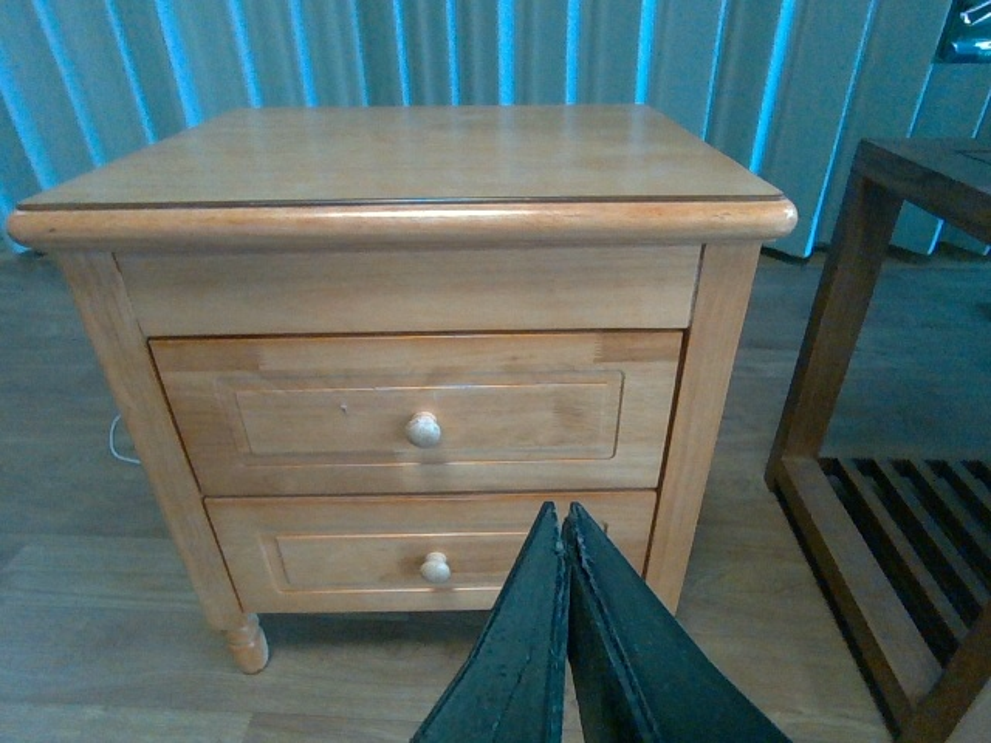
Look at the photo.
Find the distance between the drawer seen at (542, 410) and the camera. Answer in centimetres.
45.5 cm.

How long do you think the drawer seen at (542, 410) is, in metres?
0.365 m.

